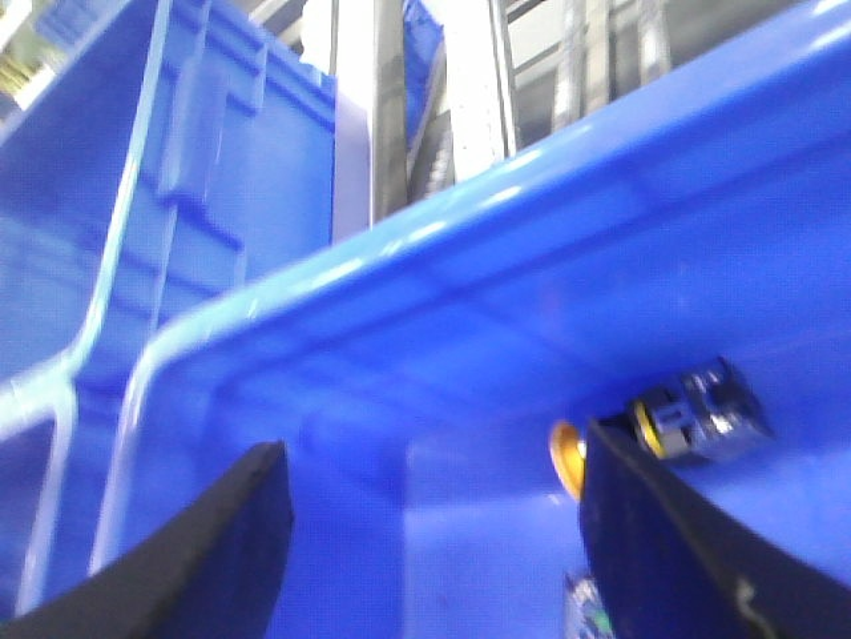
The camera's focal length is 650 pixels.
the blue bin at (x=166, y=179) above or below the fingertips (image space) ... above
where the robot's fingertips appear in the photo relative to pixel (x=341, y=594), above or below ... above
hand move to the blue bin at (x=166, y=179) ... left 14.7 centimeters, up 0.8 centimeters, forward 26.8 centimeters
